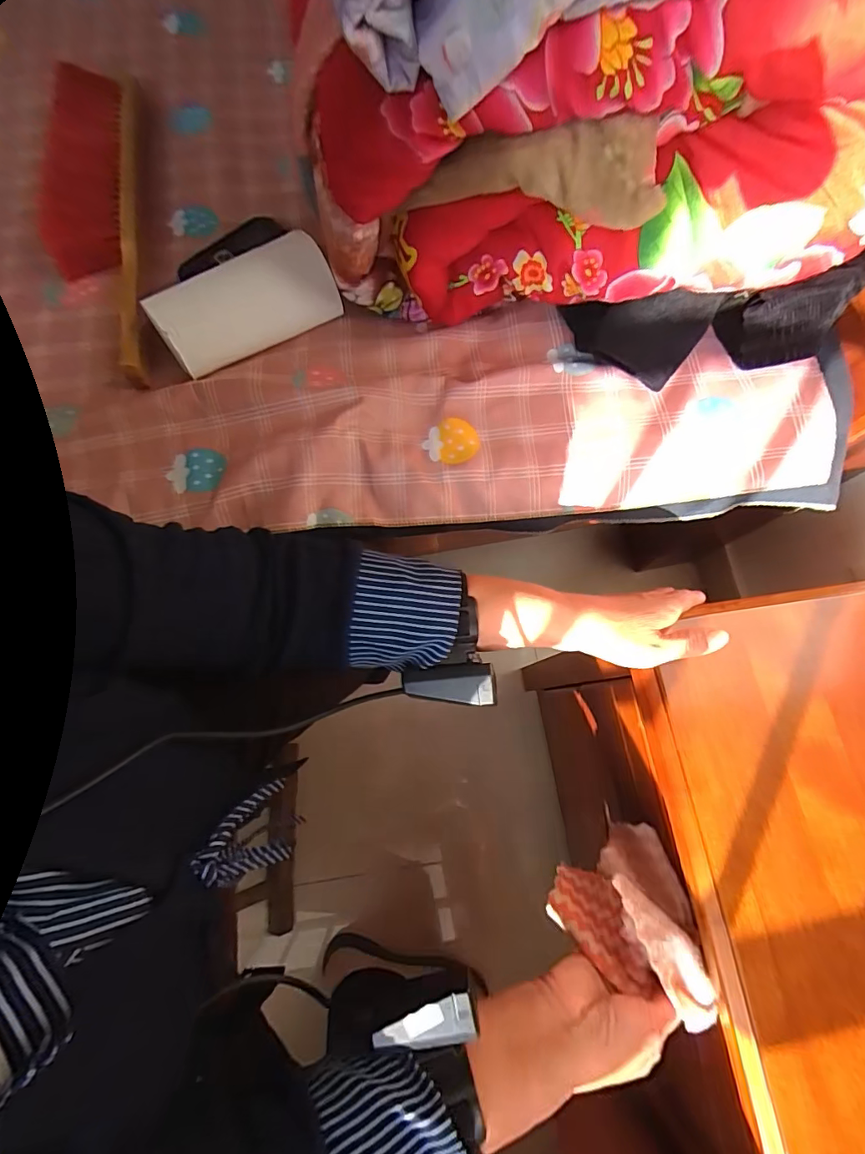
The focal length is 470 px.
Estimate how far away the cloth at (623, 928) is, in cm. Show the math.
Edge pixels: (559, 866), (704, 1032)
Actual size parallel to the image plane ≈ 18.5 cm
Size in pixels = √((704 - 559)² + (1032 - 866)²) = 220 px
Distance = focal length · actual size / size in pixels = 470 · 18.5 / 220 = 39.5 cm
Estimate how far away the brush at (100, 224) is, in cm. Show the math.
Edge pixels: (125, 78), (136, 387)
Actual size parallel to the image plane ≈ 30.9 cm
Size in pixels = √((136 - 125)² + (387 - 78)²) = 309 px
Distance = focal length · actual size / size in pixels = 470 · 30.9 / 309 = 47.0 cm
